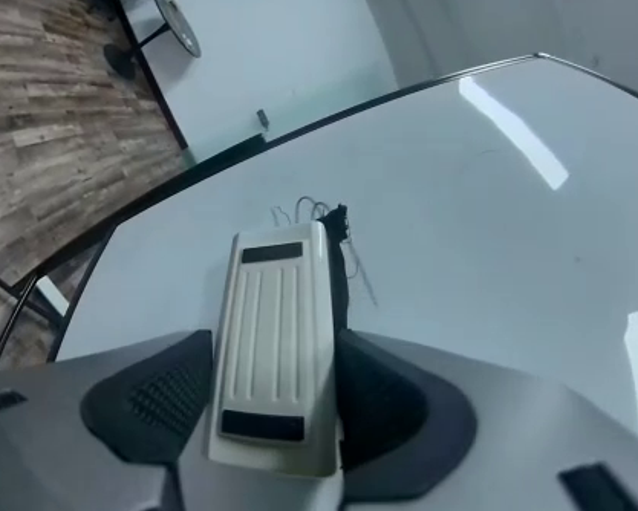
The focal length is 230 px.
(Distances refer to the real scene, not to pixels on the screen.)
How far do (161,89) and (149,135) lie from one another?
24.79 inches

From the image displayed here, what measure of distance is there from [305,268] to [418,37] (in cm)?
294.3

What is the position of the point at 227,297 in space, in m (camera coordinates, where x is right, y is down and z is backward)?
(-0.041, 0.020, -0.099)

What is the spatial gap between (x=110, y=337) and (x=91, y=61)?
88.45 inches

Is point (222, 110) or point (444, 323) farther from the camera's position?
point (222, 110)

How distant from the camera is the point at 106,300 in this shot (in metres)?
0.20

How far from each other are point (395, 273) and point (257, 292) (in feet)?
0.28

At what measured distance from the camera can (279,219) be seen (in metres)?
0.20

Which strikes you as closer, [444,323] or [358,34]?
[444,323]

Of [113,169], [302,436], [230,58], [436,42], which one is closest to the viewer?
[302,436]

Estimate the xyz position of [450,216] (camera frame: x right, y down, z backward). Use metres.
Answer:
(0.093, -0.025, -0.155)

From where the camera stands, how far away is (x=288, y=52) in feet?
5.51

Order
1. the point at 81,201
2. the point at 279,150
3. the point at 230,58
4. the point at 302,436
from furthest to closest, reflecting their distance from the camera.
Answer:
the point at 230,58 → the point at 81,201 → the point at 279,150 → the point at 302,436

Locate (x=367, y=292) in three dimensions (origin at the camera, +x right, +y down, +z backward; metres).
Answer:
(0.029, 0.022, -0.141)

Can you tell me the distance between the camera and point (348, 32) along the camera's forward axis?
165.2 cm

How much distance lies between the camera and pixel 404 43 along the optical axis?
177.1cm

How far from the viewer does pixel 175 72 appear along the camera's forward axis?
1.55 m

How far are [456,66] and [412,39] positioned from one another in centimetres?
60.6

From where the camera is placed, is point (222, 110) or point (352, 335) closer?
point (352, 335)

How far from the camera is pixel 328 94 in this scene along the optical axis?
1968 millimetres

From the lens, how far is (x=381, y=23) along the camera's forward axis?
5.366ft

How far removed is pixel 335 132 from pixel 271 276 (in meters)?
0.24

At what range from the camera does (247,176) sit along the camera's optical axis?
0.881 ft
